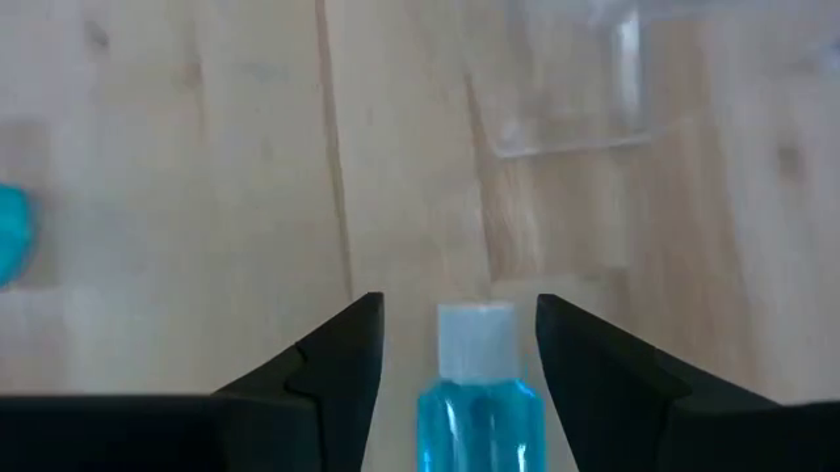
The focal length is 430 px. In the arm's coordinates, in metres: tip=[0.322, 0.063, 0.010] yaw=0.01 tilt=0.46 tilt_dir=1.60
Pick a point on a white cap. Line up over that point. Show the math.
White cap: at (477, 327)
Spot straight below the gripper: (460, 308)
Error right in the image ≈ 0.005 m
Error up in the image ≈ -0.005 m
Image right, in the arm's axes = (cos(yaw), sin(yaw)) = (cos(0.01), sin(0.01)) = (1.000, 0.010)
Image up, in the arm's axes = (-sin(yaw), cos(yaw)) = (-0.010, 1.000)
Move = error right × image right + error up × image up = 0.005 × (1.000, 0.010) + (-0.005) × (-0.010, 1.000) = (0.005, -0.005) m
Goal = tip + move = (0.322, 0.063) + (0.005, -0.005) = (0.327, 0.058) m
Length of the move = √(0.005² + (-0.005)²) = 0.007 m
Lined up to begin with (within 0.02 m)? 0.007 < 0.02, so yes
